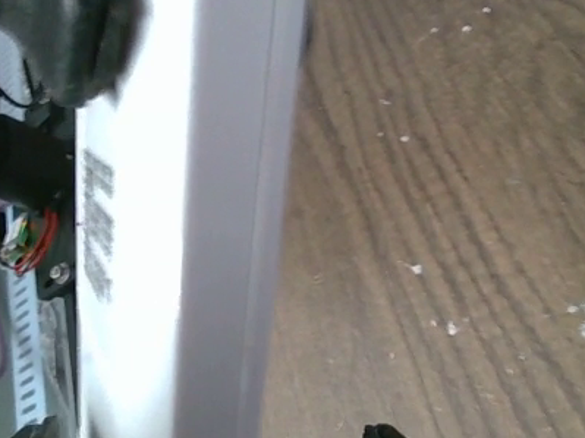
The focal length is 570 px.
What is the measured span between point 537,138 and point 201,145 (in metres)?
0.243

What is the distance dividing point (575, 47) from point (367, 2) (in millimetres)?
118

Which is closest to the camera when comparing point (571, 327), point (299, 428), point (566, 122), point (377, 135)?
point (571, 327)

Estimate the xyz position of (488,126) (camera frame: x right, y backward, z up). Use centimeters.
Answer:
(9.1, -28.1, 4.3)

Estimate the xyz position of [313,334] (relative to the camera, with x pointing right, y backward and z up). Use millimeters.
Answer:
(10, -299, -61)

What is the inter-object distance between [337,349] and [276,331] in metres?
0.039

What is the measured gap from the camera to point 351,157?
0.317 meters

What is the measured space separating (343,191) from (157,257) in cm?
25.6

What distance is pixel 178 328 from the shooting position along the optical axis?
0.200 ft

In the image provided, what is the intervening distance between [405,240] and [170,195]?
0.782 feet

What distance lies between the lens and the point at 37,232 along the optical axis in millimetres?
438

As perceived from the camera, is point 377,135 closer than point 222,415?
No

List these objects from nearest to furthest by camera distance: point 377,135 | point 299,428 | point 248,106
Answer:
point 248,106, point 299,428, point 377,135

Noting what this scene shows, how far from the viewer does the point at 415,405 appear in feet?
0.856

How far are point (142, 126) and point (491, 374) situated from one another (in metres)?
0.226

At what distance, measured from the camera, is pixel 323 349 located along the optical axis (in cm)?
29.3

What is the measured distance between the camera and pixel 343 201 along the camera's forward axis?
0.311 metres

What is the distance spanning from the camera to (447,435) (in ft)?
0.819

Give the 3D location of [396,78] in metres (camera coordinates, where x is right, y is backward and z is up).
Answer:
(0.054, -0.316, 0.074)

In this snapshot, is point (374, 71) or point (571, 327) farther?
point (374, 71)

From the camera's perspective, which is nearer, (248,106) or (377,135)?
(248,106)

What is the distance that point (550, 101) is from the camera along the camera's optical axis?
27.0 cm

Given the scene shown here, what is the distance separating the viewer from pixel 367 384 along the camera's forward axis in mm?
275
